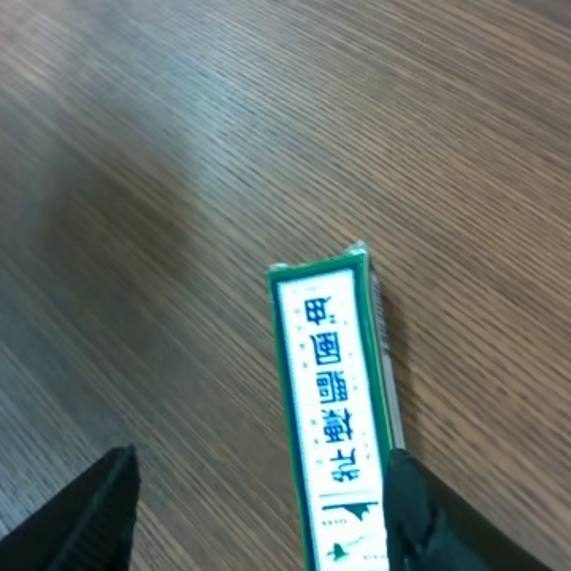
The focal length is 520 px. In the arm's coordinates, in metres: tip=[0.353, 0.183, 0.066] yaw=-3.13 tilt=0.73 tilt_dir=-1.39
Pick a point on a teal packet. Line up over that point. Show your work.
Teal packet: pixel (337, 379)
Where the gripper would land: (290, 460)
Offset right in the image ≈ 0.014 m
Offset up in the image ≈ 0.023 m
Image right, in the arm's axes = (cos(yaw), sin(yaw)) = (cos(-3.13), sin(-3.13)) = (-1.000, -0.012)
Image up, in the arm's axes = (-sin(yaw), cos(yaw)) = (0.012, -1.000)
Move = offset right × image right + offset up × image up = 0.014 × (-1.000, -0.012) + 0.023 × (0.012, -1.000) = (-0.014, -0.023) m
Goal = tip + move = (0.353, 0.183) + (-0.014, -0.023) = (0.339, 0.160) m
Length of the move = √((-0.014)² + (-0.023)²) = 0.027 m
Already lined up (within 0.02 m)? 0.027 ≥ 0.02, so no
